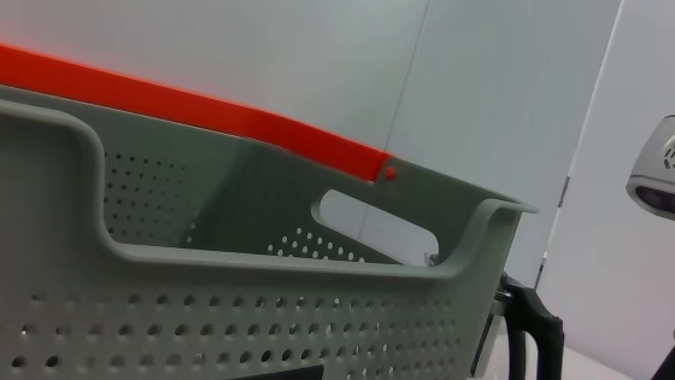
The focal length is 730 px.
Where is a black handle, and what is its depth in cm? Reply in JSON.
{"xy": [527, 314], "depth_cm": 55.1}
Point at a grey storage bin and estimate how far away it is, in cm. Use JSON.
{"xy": [192, 294], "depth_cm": 24.6}
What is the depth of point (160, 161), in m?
0.51
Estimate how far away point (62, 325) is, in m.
0.22
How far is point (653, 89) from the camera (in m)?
0.91
